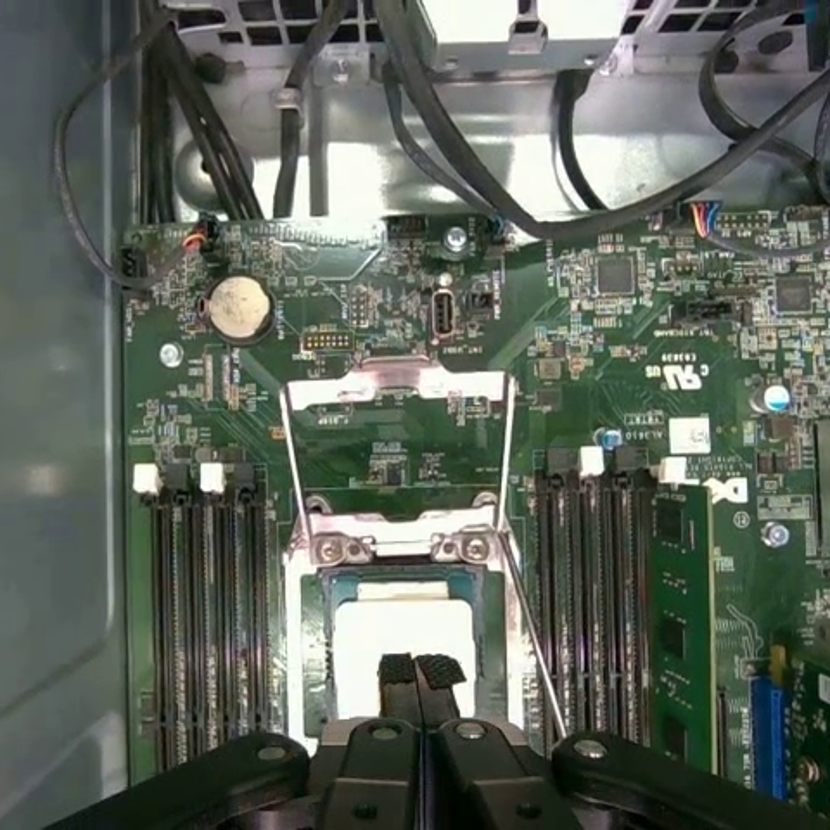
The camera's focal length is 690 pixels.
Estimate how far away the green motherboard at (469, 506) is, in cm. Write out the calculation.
Physical span: about 22.7 cm
Edge pixels: (127, 506), (827, 506)
Span in the image = 827 - 127 = 700 px
Depth = focal length * physical span / span in the image = 690 * 22.7 / 700 = 22.4 cm
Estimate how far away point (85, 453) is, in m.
0.203
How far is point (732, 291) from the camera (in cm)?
22.1
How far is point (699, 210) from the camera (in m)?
0.206
